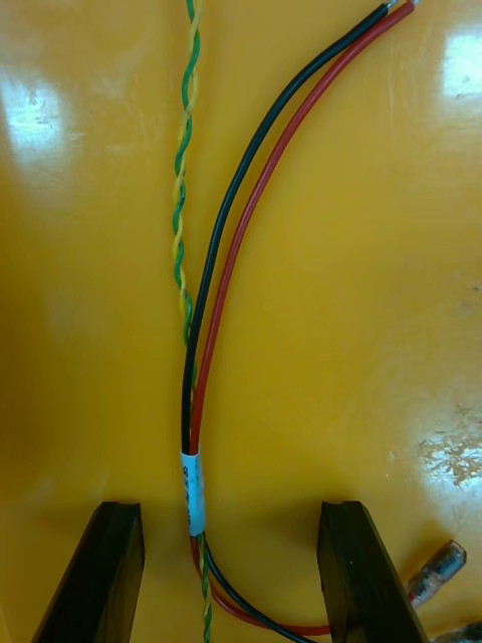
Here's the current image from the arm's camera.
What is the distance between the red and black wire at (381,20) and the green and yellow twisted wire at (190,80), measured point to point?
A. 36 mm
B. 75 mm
A
